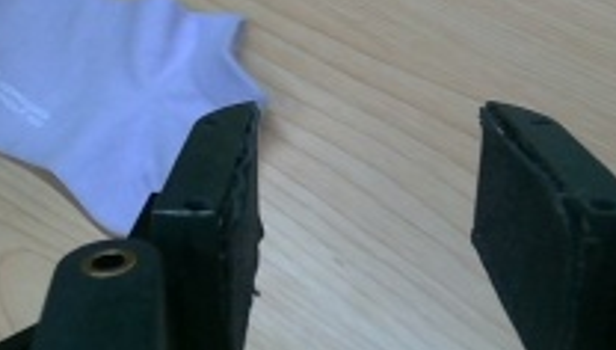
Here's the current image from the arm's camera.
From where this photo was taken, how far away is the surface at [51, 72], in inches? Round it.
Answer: 10 in
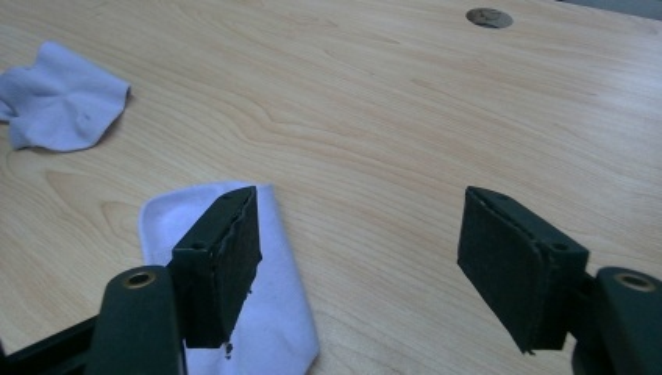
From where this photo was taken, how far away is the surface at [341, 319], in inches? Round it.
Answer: 6 in
